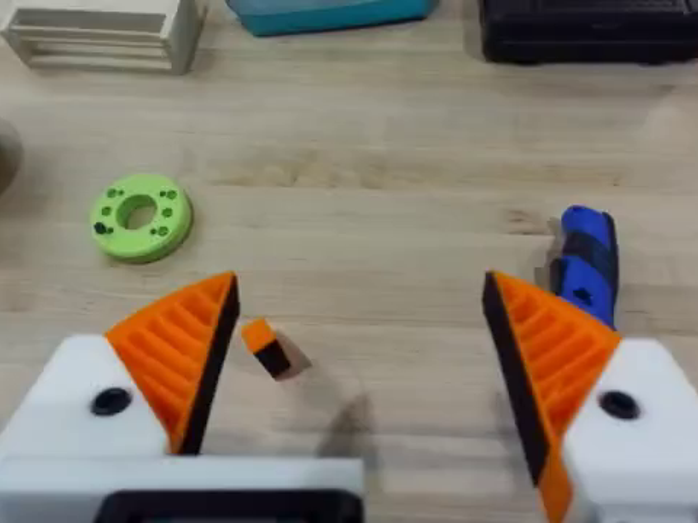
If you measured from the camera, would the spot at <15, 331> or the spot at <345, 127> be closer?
The spot at <15, 331>

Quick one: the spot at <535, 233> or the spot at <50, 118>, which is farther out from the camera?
The spot at <50, 118>

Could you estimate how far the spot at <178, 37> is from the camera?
Approx. 22.1 inches

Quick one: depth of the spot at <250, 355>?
Approx. 17.8 inches

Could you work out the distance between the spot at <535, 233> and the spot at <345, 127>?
Approx. 8.5 inches

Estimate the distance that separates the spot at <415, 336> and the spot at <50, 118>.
Approx. 17.7 inches

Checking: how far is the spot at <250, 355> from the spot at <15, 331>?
Approx. 8.4 inches

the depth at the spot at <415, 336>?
Approx. 17.8 inches

